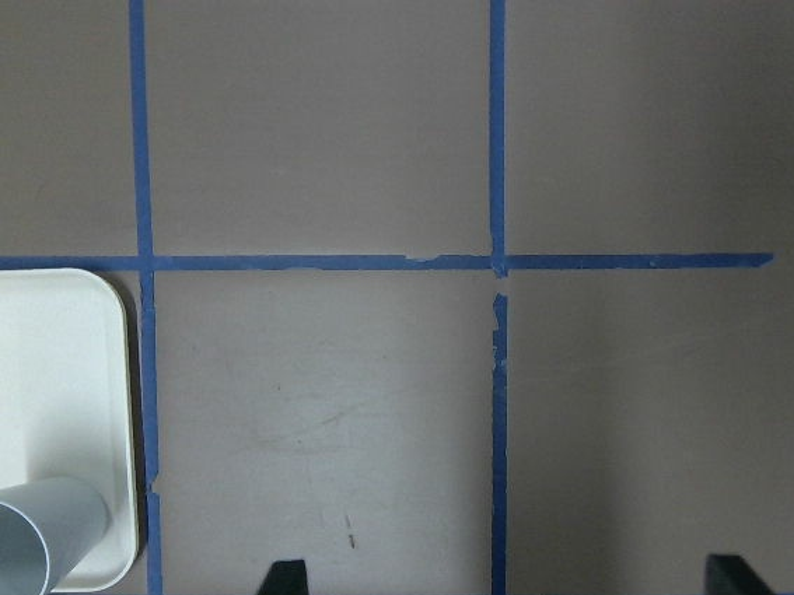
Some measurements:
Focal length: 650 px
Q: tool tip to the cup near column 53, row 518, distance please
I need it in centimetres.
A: 34.6 centimetres
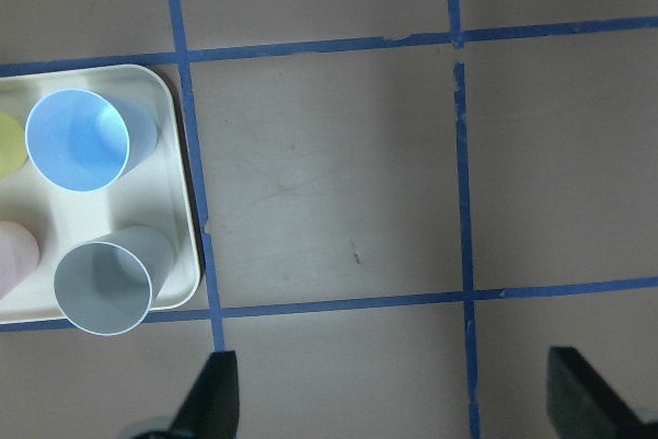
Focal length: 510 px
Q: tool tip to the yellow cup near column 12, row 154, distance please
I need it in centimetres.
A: 39.9 centimetres
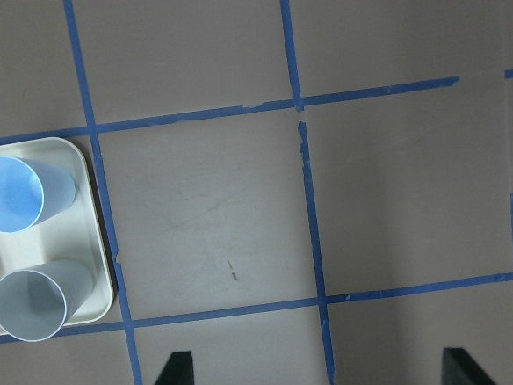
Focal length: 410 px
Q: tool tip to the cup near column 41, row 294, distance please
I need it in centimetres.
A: 42.4 centimetres
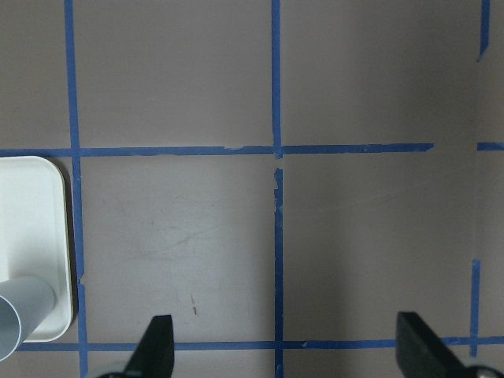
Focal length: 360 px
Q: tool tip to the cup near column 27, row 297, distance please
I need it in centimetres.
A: 35.2 centimetres
